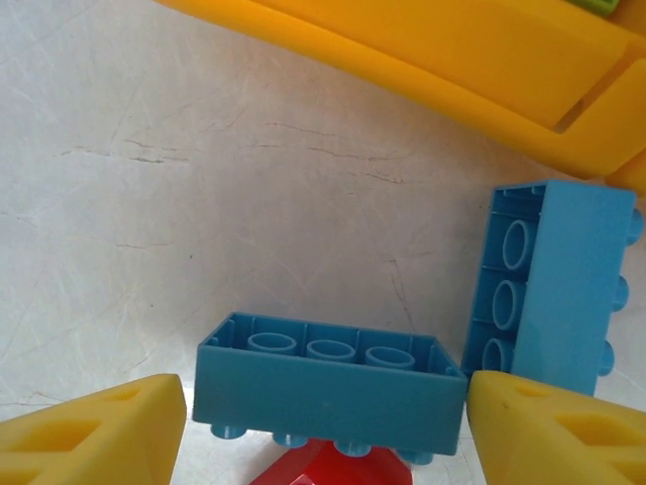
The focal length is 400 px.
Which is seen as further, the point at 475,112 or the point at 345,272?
the point at 345,272

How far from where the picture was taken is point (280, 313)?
123 mm

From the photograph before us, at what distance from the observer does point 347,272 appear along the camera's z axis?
0.398 feet

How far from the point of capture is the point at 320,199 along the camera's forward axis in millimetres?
120

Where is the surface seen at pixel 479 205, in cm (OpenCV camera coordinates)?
(4.8, -1.1, 11.8)

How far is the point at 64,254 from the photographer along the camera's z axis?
4.90 inches

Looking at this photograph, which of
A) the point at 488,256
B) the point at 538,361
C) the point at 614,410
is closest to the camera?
the point at 614,410

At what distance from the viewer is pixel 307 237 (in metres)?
0.121

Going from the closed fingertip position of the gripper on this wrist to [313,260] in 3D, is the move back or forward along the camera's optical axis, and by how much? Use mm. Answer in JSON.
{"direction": "forward", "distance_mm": 29}

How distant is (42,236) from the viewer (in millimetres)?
124

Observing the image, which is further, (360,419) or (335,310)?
(335,310)

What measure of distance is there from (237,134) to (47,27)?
6.6 cm

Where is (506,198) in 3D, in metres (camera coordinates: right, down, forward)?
(0.054, -0.013, 0.113)

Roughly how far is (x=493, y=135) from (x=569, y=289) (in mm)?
39

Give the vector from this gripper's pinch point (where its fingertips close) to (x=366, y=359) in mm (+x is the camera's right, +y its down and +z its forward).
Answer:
(10, -7, 4)

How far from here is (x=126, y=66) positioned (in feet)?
0.389

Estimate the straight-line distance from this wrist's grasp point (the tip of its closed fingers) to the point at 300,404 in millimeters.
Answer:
6

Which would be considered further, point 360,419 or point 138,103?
point 138,103

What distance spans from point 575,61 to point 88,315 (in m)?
0.144

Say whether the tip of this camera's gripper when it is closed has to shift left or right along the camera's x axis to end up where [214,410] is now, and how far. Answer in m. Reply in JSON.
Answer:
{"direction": "left", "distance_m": 0.025}

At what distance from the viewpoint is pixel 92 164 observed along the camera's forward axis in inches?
4.79

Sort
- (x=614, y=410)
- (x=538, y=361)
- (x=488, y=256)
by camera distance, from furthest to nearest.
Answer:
(x=488, y=256)
(x=538, y=361)
(x=614, y=410)

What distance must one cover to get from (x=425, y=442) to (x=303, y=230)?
0.065 m

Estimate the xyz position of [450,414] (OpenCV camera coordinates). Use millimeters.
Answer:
(30, 38, 89)

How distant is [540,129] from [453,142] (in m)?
0.034

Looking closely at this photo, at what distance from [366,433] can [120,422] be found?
0.052m

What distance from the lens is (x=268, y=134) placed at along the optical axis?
11.9 centimetres
